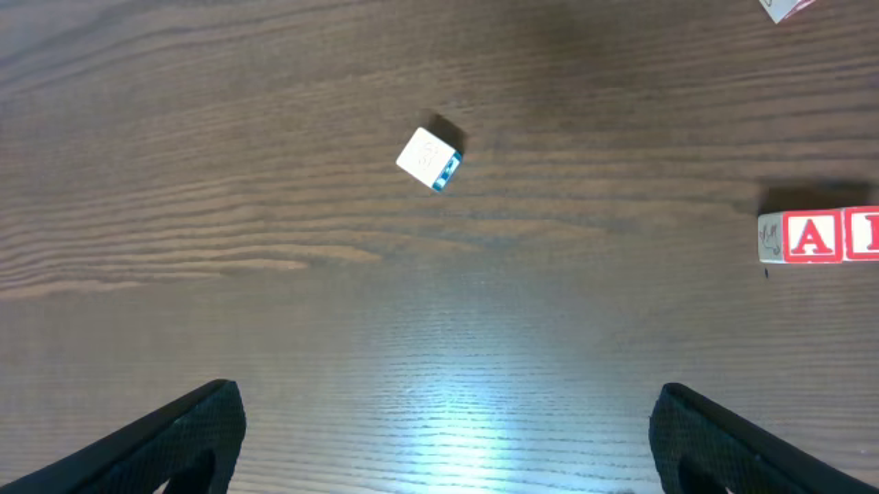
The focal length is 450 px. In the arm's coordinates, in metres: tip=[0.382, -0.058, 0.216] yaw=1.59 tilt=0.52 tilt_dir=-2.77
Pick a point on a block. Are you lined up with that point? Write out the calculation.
Block: at (429, 158)
Going straight down, the gripper lands at: (502, 306)
Gap right in the image ≈ -0.047 m
Gap up in the image ≈ 0.100 m
Image right, in the arm's axes = (cos(yaw), sin(yaw)) = (cos(1.59), sin(1.59)) = (-0.019, 1.000)
Image up, in the arm's axes = (-sin(yaw), cos(yaw)) = (-1.000, -0.019)
Move = gap right · image right + gap up · image up = -0.047 · (-0.019, 1.000) + 0.100 · (-1.000, -0.019) = (-0.099, -0.049) m
Goal = tip + move = (0.382, -0.058) + (-0.099, -0.049) = (0.283, -0.107) m
Distance to move = √((-0.099)² + (-0.049)²) = 0.110 m
Lined up (within 0.02 m)? 0.110 ≥ 0.02, so no
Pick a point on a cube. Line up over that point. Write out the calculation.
Cube: at (798, 233)
Going straight down, the gripper lands at: (502, 306)
Gap right in the image ≈ 0.169 m
Gap up in the image ≈ 0.049 m
Image right, in the arm's axes = (cos(yaw), sin(yaw)) = (cos(1.59), sin(1.59)) = (-0.019, 1.000)
Image up, in the arm's axes = (-sin(yaw), cos(yaw)) = (-1.000, -0.019)
Move = gap right · image right + gap up · image up = 0.169 · (-0.019, 1.000) + 0.049 · (-1.000, -0.019) = (-0.052, 0.168) m
Goal = tip + move = (0.382, -0.058) + (-0.052, 0.168) = (0.330, 0.110) m
Distance to move = √((-0.052)² + 0.168²) = 0.176 m
Lined up already (within 0.02 m)? 0.176 ≥ 0.02, so no
